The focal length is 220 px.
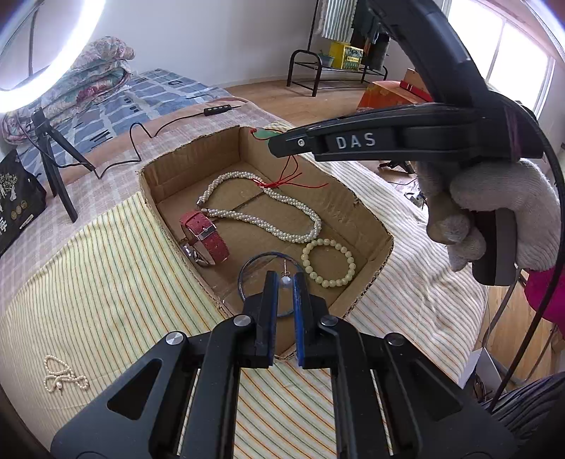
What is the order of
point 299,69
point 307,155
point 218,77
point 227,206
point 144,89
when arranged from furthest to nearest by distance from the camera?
1. point 299,69
2. point 218,77
3. point 144,89
4. point 307,155
5. point 227,206

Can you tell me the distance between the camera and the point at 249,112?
18.27 inches

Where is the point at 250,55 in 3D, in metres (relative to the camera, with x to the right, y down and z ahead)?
(-0.284, -1.424, 1.444)

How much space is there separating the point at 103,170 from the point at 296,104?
4.610 feet

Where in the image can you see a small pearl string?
(62, 376)

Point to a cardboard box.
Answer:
(367,218)

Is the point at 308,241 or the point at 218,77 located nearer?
the point at 308,241

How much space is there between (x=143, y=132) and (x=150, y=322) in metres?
0.420

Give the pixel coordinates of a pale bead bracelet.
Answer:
(331,261)

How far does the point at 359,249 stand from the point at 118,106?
2.996 ft

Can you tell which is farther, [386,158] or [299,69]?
[299,69]

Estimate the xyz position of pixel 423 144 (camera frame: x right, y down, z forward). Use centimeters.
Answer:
(5.2, -2.9, 6.5)

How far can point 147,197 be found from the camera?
0.649 ft

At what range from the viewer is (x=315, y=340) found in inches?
2.84

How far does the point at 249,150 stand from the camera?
30.9cm

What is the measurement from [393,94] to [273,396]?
5.453 ft

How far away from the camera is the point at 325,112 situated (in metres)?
1.370

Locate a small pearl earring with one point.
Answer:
[286,281]

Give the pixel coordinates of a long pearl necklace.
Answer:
[282, 228]

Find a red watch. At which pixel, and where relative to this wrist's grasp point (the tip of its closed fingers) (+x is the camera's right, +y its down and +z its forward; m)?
(203,234), offset (-0.069, -0.024, 0.048)

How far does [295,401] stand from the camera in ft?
0.477

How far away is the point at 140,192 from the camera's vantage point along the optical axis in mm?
272

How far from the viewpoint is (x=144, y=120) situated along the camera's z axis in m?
0.460
